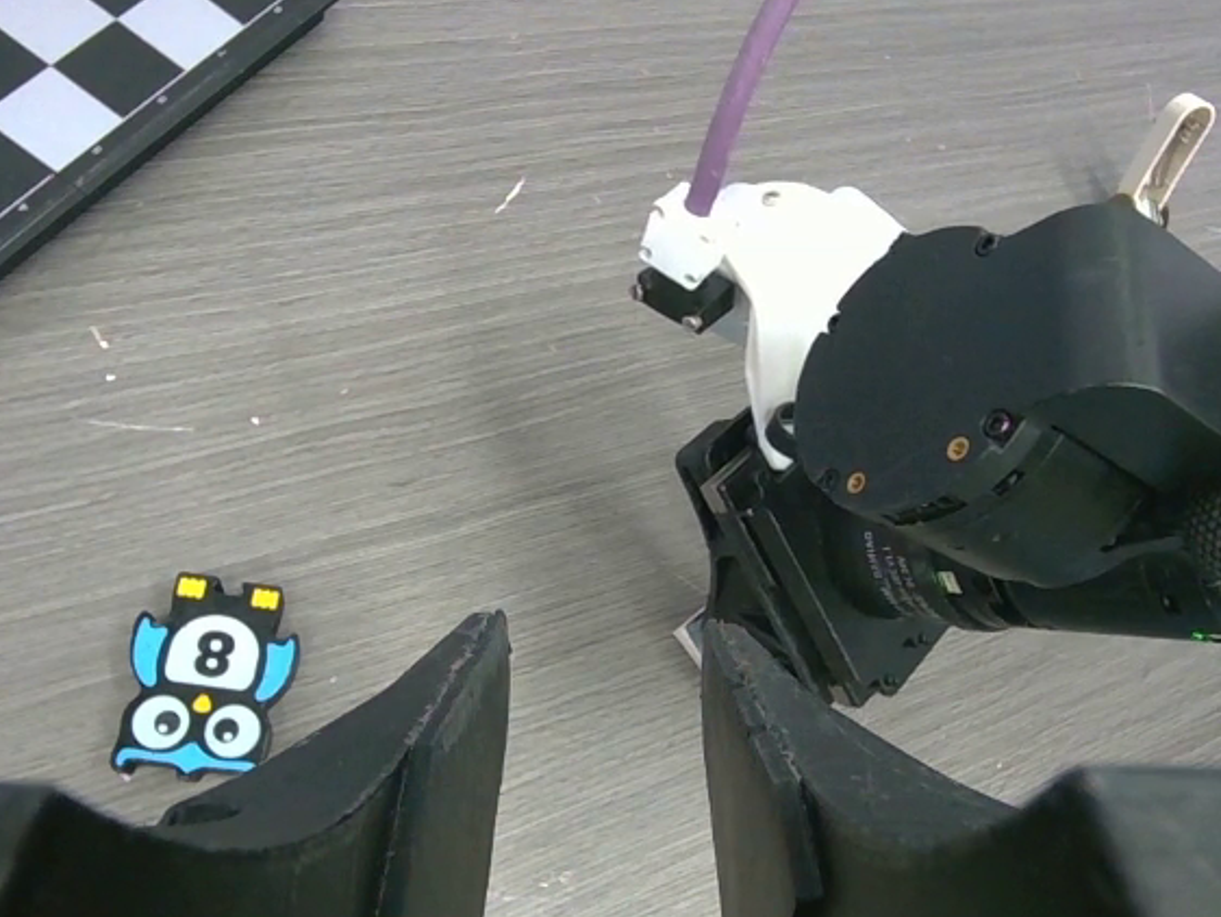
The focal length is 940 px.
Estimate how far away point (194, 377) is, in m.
0.37
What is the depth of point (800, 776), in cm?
8.2
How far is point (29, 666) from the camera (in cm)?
32.1
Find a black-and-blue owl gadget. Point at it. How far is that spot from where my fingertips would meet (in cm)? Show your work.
Where the fingertips would meet: at (601, 634), depth: about 14.9 cm
Black-and-blue owl gadget: at (211, 655), depth: about 32.0 cm
Ahead = object depth - fingertip depth = 32.0 - 14.9 = 17.1 cm
Right of the fingertips: about -13.6 cm
Down from the fingertips: about 2.8 cm
Total distance = sqrt(ahead^2 + right^2 + down^2) = sqrt(17.1^2 + (-13.6)^2 + 2.8^2) = 22.0 cm
